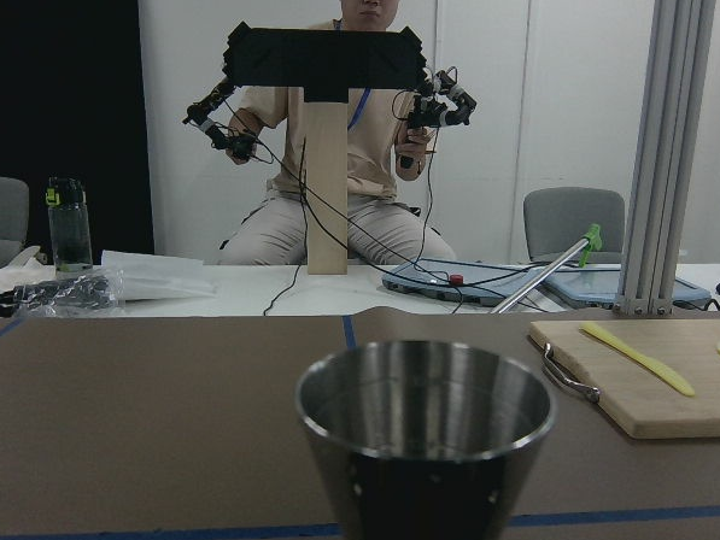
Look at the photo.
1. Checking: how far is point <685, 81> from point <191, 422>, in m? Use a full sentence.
Point <191, 422> lies at a distance from point <685, 81> of about 0.665 m.
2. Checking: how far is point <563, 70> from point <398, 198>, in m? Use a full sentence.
Point <398, 198> lies at a distance from point <563, 70> of about 0.966 m.
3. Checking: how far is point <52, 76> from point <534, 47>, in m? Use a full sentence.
Point <534, 47> lies at a distance from point <52, 76> of about 2.062 m.
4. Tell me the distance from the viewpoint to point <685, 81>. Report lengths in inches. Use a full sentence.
From the lens, point <685, 81> is about 26.1 in away.
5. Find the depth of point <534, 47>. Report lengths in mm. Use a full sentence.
Point <534, 47> lies at roughly 2550 mm from the camera.
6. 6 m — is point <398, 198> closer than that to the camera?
yes
